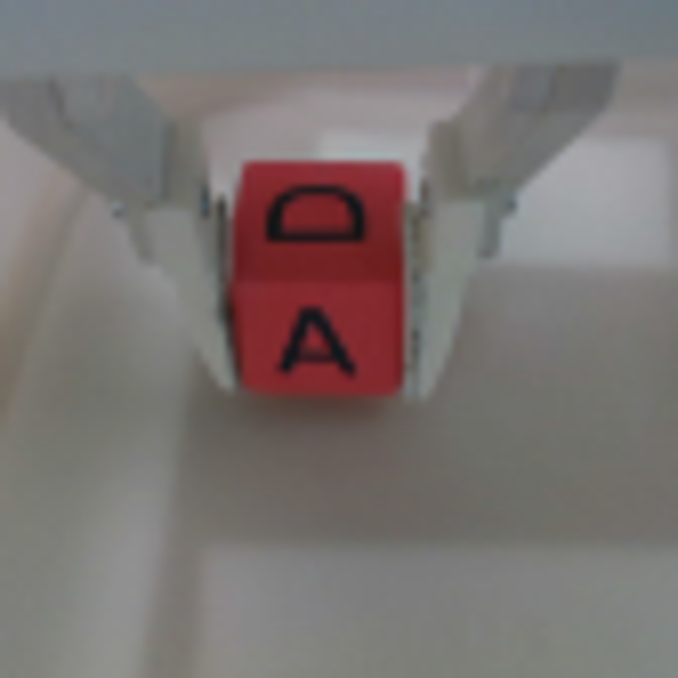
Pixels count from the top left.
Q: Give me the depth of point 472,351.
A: roughly 20.3cm
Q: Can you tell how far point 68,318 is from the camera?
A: roughly 21.2cm
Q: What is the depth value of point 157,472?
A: roughly 18.6cm
